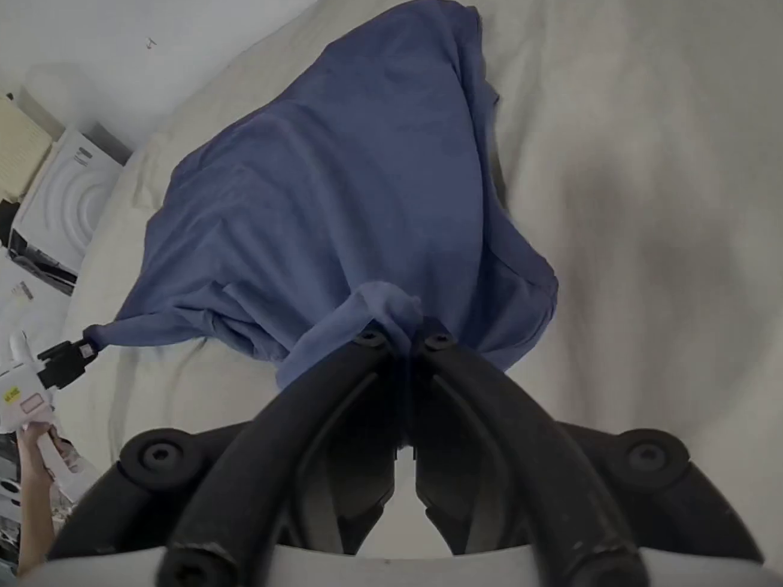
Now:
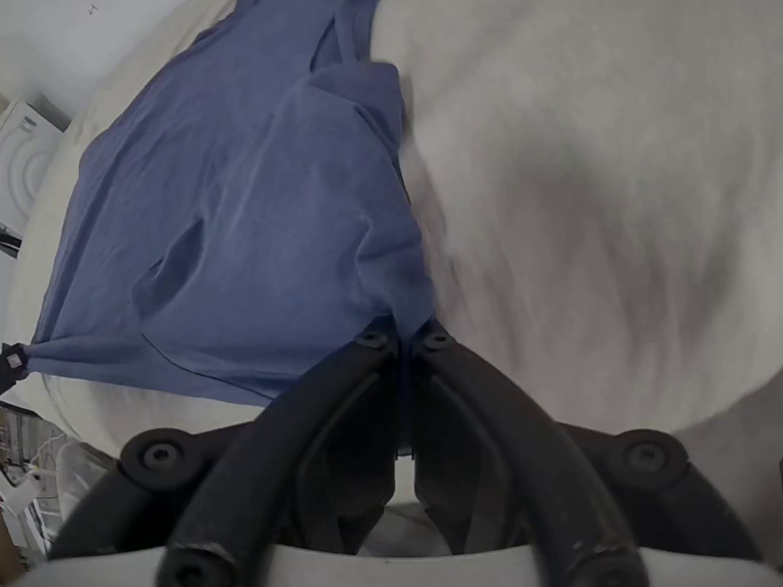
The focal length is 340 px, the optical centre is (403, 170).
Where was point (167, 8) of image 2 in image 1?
[233, 48]
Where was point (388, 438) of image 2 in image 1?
on the gripper
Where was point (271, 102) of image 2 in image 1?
hidden
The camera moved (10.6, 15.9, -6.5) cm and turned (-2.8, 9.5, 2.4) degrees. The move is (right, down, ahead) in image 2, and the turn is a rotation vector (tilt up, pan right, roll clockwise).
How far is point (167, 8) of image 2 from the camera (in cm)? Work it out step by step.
In image 1: (233, 48)
Lens distortion: too large to triangulate
Depth ~ 95.5 cm
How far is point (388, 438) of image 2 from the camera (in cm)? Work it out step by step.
In image 1: it moves with the camera, so can't triangulate
Depth ~ 7.7 cm
